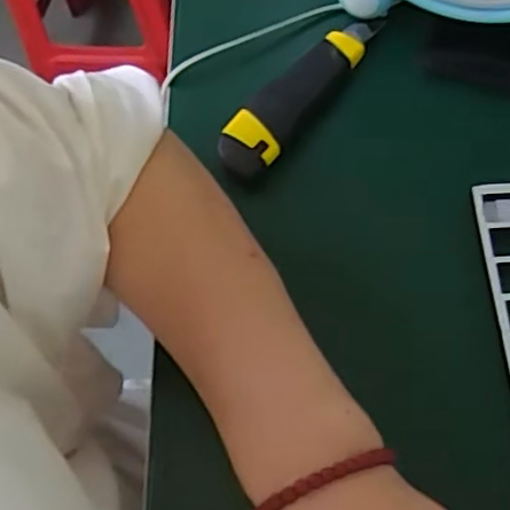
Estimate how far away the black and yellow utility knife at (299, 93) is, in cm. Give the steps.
Edges: (359, 22), (224, 173)
True size across the line of sight: about 14.0 cm
Size in pixels = sqrt((359 - 224)^2 + (173 - 22)^2) = 203 px
Focal length: about 730 px
Distance = focal length * true size / size in pixels = 730 * 14.0 / 203 = 50.3 cm
